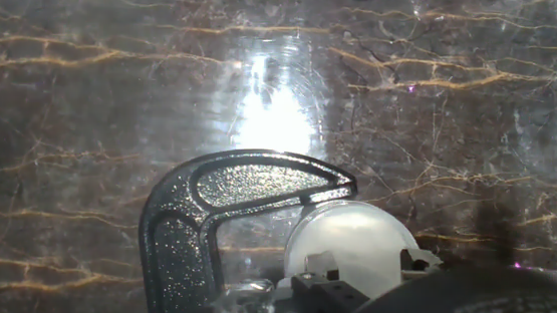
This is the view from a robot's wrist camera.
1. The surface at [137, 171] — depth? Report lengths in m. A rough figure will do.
0.30m
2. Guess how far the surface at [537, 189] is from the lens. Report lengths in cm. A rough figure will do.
30cm
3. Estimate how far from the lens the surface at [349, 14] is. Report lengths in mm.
305mm
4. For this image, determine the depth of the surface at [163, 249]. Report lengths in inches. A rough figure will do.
11in
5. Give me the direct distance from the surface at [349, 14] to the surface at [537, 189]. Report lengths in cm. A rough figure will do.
17cm
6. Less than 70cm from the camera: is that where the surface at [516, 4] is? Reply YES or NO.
YES
